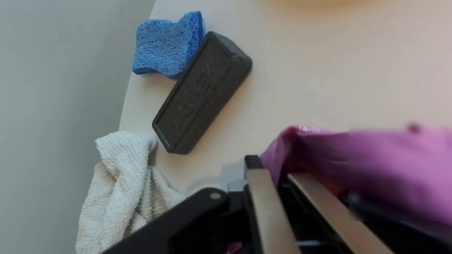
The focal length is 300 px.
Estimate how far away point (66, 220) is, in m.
0.643
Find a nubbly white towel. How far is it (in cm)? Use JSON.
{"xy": [114, 198], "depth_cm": 32.2}
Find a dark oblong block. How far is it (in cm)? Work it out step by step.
Location: (201, 96)
Opposite edges: (165, 148), (234, 43)
Apparent size = √((234 - 165)² + (148 - 43)²) = 126 px
Real size ≈ 12.9 cm
Depth = focal length × real size / apparent size = 300 × 12.9 / 126 = 30.7 cm
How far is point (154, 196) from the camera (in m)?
0.355
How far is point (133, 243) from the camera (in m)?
0.089
